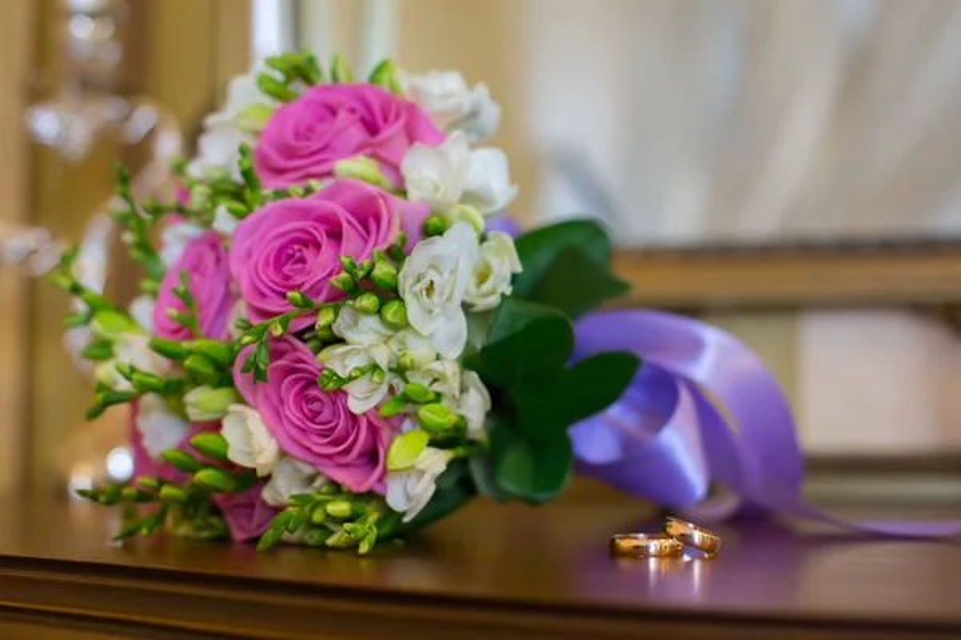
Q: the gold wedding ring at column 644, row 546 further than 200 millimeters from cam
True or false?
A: True.
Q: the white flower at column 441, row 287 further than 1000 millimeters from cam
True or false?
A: False.
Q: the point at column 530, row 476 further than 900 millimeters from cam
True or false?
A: False.
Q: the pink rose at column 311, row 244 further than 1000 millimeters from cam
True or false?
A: False.
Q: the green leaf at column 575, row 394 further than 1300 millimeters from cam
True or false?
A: False.
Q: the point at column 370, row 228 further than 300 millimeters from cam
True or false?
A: True.
